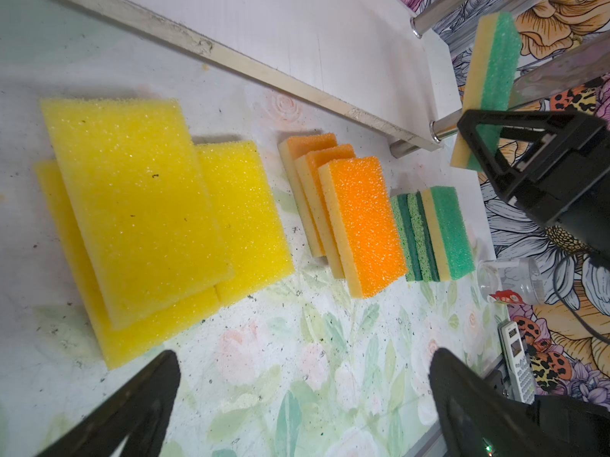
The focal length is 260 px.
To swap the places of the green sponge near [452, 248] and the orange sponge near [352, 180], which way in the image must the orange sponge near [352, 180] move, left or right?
right
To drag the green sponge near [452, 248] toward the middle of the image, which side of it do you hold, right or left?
left
